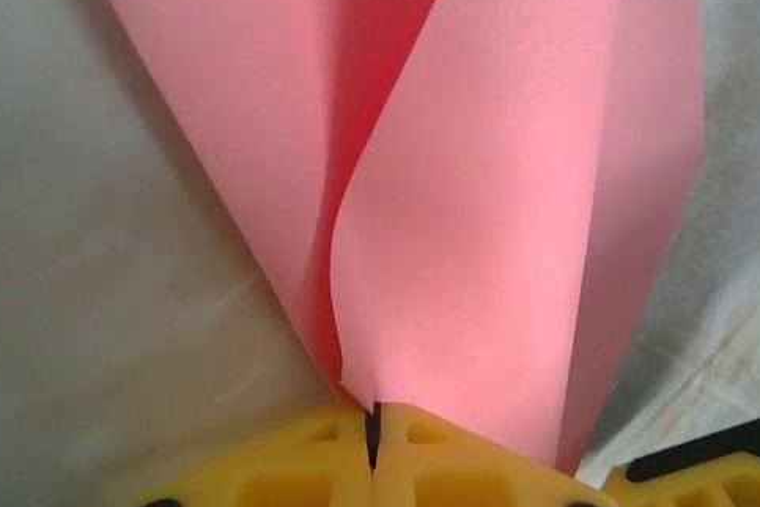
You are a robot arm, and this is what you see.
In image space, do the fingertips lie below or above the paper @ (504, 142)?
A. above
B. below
B
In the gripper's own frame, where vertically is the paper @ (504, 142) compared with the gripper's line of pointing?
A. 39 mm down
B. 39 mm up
B
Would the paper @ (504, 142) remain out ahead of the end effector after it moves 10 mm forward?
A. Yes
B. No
A
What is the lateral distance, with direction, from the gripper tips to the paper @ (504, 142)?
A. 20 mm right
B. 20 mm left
A
